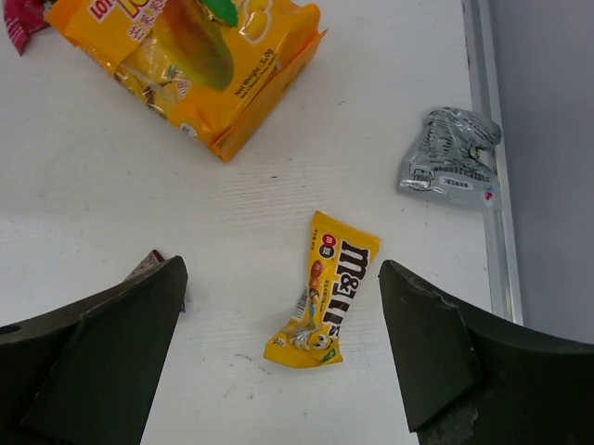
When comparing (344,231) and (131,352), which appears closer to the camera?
(131,352)

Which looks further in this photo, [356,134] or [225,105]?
[356,134]

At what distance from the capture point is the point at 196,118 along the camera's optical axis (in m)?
0.259

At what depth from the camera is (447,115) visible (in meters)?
0.316

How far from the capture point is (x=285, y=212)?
0.325m

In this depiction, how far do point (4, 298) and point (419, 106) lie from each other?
0.405 m

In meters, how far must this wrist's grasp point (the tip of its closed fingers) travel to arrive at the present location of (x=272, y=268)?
0.176

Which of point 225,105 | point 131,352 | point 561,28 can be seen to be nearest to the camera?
point 131,352

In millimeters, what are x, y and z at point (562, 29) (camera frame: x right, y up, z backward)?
(215, 161, -291)

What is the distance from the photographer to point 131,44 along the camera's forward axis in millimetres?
260

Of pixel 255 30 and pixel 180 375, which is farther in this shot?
pixel 180 375

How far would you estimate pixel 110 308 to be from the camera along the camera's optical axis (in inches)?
3.62

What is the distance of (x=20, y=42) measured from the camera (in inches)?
12.08

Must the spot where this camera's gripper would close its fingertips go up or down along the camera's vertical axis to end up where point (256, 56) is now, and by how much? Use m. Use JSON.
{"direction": "up", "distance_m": 0.140}

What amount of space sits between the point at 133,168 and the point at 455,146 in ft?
0.933

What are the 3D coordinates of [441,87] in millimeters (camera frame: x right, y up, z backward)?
(135, 131, -337)

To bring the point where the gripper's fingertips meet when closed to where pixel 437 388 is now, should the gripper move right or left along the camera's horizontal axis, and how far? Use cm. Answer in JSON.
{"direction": "right", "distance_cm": 4.2}

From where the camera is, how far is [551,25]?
0.985 feet

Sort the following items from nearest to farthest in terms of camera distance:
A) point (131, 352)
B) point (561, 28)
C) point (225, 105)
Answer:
point (131, 352), point (225, 105), point (561, 28)

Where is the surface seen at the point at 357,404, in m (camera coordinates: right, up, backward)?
(0.054, -0.159, -0.325)

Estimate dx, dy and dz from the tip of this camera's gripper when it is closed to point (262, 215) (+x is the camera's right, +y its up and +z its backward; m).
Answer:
(-0.025, 0.028, -0.174)

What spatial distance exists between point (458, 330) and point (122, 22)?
0.296 m

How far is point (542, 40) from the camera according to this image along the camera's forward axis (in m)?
0.309

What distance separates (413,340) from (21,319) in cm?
34.2

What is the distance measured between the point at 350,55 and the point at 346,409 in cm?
32.2

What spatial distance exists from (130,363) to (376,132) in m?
0.288

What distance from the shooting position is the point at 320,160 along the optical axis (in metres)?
0.328
